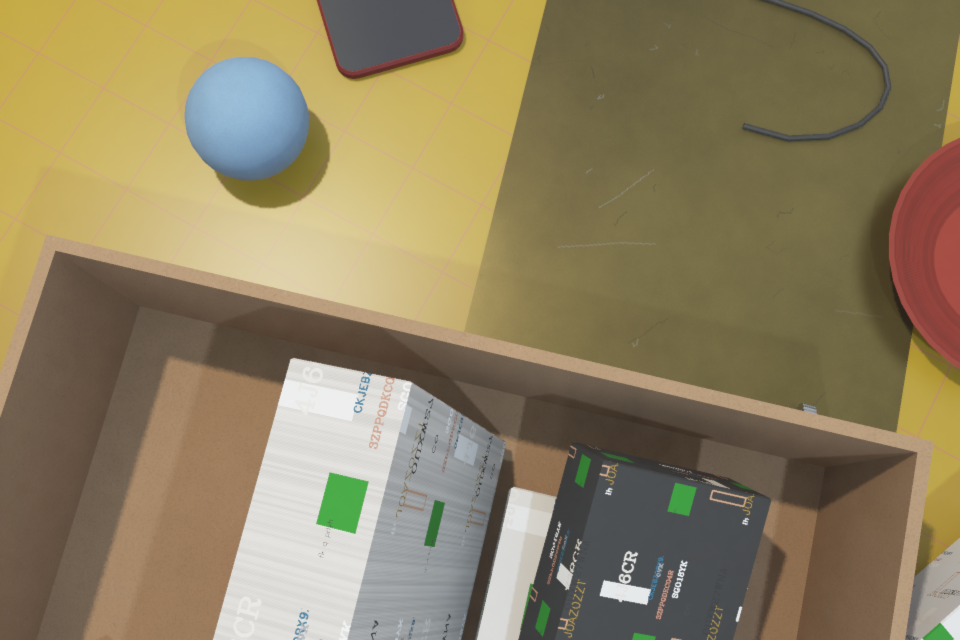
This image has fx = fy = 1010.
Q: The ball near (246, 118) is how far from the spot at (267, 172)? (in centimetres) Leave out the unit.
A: 3.6
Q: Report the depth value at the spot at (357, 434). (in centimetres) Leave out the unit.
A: 38.4
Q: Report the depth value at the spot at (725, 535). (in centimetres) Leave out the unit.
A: 45.9
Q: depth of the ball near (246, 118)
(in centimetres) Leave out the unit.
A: 52.5
